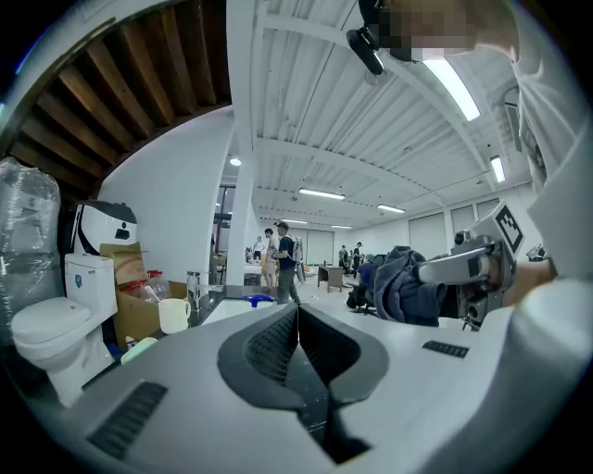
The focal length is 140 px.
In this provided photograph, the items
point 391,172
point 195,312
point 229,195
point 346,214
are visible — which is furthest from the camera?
point 229,195

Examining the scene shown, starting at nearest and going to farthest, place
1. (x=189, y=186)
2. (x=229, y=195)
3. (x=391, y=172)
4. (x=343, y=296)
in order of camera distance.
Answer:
(x=189, y=186) < (x=391, y=172) < (x=343, y=296) < (x=229, y=195)

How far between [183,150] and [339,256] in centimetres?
466.5

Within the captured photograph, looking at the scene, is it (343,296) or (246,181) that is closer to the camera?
(246,181)

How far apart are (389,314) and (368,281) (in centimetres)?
250.9

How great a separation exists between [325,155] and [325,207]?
2.43m

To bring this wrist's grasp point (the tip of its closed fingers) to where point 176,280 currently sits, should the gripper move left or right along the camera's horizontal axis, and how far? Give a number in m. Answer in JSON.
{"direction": "left", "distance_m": 1.118}

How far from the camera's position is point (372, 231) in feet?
16.80

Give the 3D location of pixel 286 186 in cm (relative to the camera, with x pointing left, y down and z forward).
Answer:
(27.5, -139.5, 375.1)

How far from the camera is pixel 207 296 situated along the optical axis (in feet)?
2.20

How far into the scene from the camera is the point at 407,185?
275.4 cm

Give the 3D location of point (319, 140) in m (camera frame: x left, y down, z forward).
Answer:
(-0.367, -1.576, 2.004)

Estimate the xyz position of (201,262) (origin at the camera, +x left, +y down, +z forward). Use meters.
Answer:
(0.867, 0.237, 1.123)

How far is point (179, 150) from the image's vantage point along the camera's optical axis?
1113 mm

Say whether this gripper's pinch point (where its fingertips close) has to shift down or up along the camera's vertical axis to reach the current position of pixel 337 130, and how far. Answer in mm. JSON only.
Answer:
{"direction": "up", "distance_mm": 1647}

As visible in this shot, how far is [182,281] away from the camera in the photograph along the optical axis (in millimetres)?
1049

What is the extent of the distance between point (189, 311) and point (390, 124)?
9.018ft

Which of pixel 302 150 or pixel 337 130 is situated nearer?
pixel 337 130

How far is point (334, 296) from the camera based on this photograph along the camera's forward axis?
11.205 ft

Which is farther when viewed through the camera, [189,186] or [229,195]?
[229,195]

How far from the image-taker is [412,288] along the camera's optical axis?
120 mm

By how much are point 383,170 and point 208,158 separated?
3116 mm

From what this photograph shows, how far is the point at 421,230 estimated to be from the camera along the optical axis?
13.618 feet

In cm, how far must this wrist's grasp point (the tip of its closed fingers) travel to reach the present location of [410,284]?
11.6

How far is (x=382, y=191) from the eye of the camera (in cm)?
345.5

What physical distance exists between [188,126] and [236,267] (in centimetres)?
200.1

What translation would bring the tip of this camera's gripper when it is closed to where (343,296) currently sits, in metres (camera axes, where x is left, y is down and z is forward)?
(-1.216, 1.533, 3.302)
